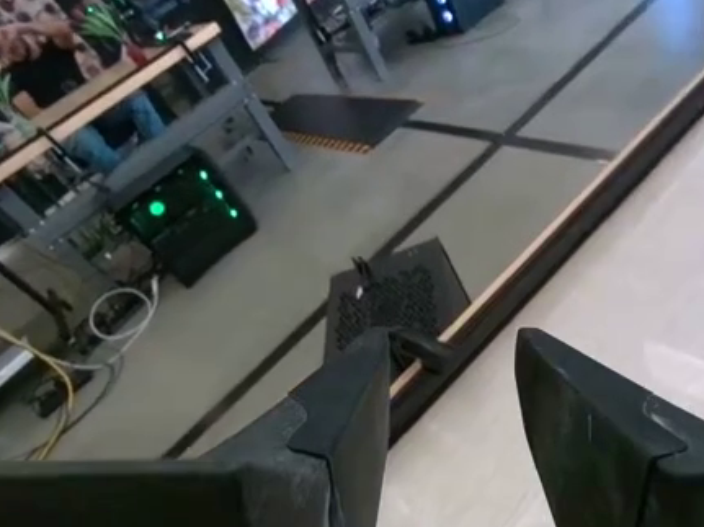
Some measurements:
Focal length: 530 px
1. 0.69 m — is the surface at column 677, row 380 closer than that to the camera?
Yes
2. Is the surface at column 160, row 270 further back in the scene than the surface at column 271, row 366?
Yes
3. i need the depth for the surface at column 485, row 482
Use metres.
0.3 m
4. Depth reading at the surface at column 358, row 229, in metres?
2.3 m
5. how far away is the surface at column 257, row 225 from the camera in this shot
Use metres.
2.7 m
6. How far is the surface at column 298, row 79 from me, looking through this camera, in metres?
4.2 m
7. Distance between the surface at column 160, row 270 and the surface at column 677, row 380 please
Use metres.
2.7 m
